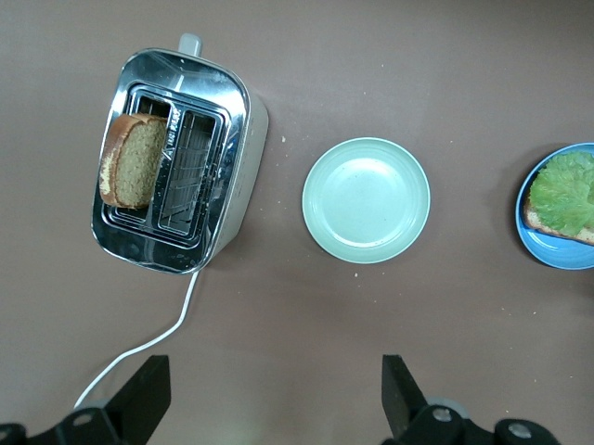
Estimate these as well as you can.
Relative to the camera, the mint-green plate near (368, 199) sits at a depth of 57.8 centimeters.
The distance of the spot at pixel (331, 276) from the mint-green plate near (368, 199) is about 14.3 centimeters.
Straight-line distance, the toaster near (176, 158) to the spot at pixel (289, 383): 45.3 centimeters.
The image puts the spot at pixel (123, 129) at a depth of 35.6 centimeters.
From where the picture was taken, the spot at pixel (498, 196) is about 57.5 centimeters away.
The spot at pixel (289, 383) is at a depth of 65.2 centimeters.
